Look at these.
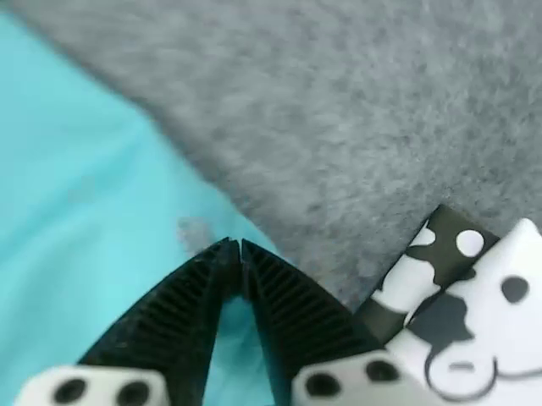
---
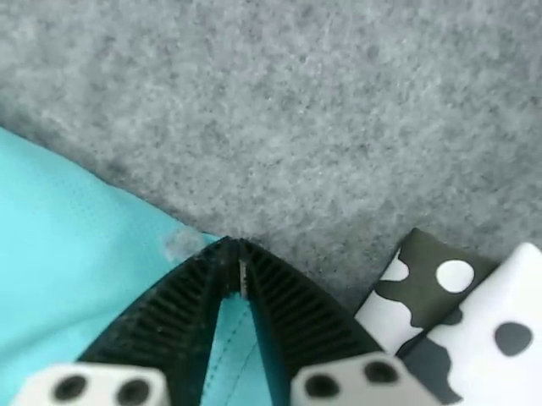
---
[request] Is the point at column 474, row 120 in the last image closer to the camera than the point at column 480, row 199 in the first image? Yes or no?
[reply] Yes.
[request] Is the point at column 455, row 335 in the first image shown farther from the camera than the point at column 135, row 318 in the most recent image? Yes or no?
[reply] Yes.
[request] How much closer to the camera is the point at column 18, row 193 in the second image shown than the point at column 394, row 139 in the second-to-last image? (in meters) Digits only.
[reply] 0.044
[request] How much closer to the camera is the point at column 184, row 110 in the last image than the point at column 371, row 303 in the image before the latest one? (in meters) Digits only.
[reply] 0.050
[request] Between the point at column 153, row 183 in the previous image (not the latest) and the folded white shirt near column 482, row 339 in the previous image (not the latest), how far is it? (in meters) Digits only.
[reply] 0.129
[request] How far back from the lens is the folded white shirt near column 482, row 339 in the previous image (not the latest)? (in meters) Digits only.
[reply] 0.138
